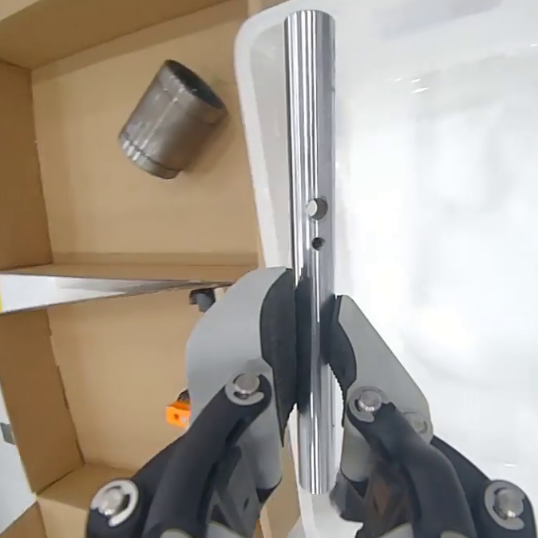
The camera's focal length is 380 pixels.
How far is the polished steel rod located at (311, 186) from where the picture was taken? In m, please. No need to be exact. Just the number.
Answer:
0.12
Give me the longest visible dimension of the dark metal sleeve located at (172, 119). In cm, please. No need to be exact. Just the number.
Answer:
8
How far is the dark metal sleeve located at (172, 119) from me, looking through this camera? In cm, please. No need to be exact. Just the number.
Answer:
27
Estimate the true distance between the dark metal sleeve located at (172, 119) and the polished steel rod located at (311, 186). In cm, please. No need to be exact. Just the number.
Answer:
20
